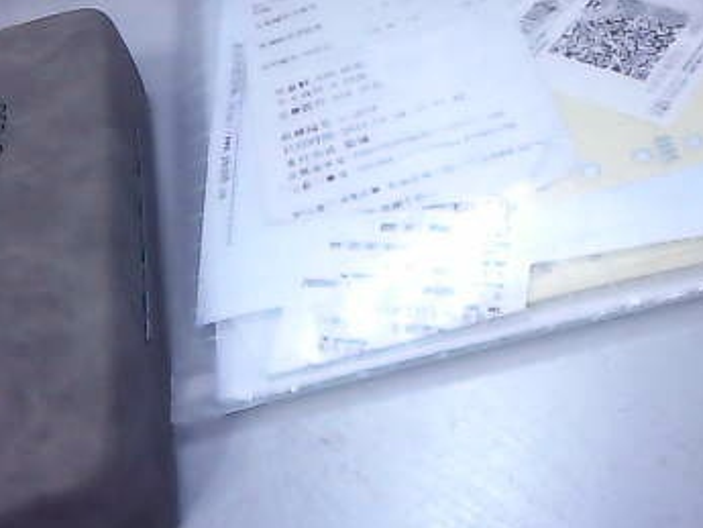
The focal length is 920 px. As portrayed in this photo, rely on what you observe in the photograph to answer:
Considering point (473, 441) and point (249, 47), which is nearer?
point (473, 441)

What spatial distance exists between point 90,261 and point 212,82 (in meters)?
0.094

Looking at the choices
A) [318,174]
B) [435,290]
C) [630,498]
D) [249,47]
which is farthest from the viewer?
[249,47]

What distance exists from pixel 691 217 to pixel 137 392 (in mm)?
126

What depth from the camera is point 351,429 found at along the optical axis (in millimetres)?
201

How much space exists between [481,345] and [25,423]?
93 millimetres

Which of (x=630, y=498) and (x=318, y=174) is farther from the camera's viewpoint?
(x=318, y=174)

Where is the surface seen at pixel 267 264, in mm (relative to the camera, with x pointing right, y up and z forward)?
(-20, 0, 226)

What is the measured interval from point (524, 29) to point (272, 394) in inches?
4.92

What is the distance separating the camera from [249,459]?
203mm

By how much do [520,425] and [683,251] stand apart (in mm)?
54

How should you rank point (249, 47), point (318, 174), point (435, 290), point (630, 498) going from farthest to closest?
point (249, 47)
point (318, 174)
point (435, 290)
point (630, 498)

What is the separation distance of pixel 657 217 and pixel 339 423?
0.085 m

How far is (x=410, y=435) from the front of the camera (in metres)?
0.198

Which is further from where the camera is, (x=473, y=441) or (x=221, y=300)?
(x=221, y=300)

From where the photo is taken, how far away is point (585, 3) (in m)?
0.256

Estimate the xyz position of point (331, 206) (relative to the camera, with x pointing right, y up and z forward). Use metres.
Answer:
(-0.005, 0.014, 0.232)

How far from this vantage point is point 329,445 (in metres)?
0.200

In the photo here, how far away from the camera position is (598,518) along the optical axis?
0.178 metres

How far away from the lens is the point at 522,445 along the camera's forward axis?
19.1cm

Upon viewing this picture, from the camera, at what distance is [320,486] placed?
0.638 feet

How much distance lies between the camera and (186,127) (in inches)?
10.69

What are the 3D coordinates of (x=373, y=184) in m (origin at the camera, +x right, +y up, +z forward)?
(0.006, 0.020, 0.232)
